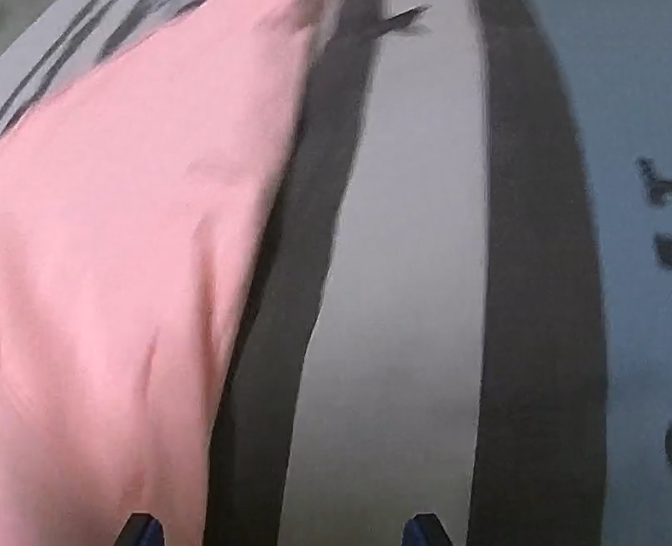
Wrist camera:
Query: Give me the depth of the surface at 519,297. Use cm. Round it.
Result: 17 cm
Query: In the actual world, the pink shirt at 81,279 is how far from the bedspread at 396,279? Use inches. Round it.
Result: 6 in
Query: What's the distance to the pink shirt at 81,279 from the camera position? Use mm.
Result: 235 mm
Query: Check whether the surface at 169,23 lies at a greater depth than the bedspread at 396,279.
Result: yes
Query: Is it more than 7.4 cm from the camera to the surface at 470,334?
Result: yes
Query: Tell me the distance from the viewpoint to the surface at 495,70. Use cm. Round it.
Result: 25 cm
